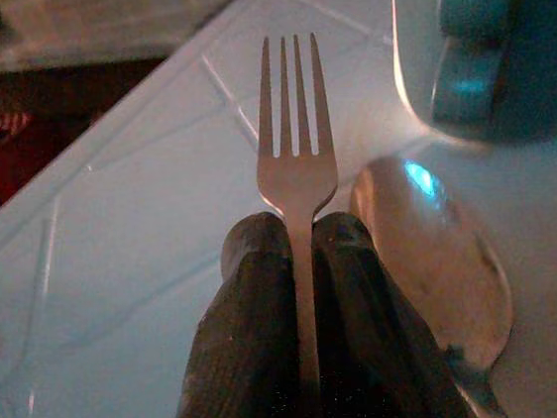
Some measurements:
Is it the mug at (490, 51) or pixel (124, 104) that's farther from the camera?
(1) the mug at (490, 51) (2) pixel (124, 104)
(2) pixel (124, 104)

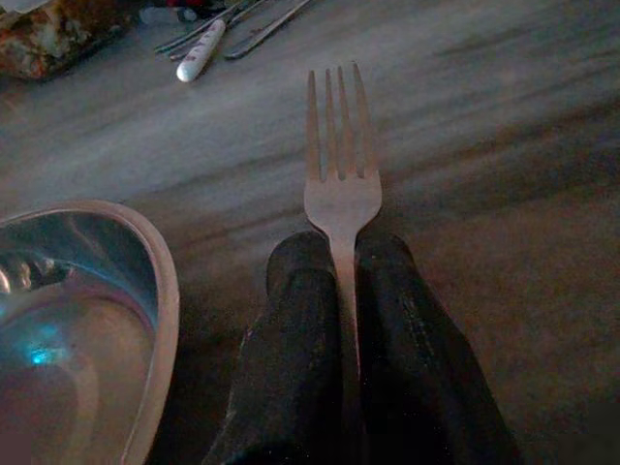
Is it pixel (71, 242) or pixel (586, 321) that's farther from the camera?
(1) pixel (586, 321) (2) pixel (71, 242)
(2) pixel (71, 242)

